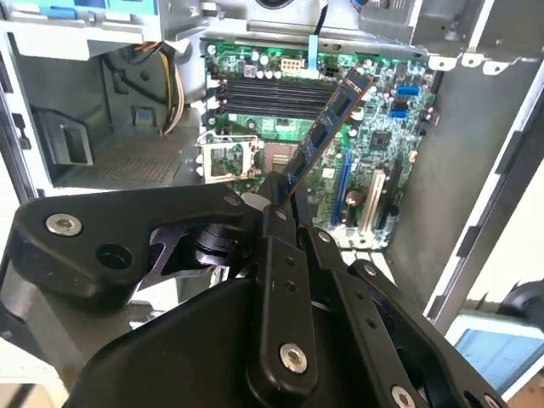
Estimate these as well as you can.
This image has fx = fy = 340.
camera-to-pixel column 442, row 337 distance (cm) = 9.4
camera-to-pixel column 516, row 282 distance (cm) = 51.7
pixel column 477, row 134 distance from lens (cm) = 28.7
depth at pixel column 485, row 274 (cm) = 50.5
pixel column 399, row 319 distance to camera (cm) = 9.8
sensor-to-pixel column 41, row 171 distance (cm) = 23.1
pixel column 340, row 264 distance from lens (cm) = 11.1
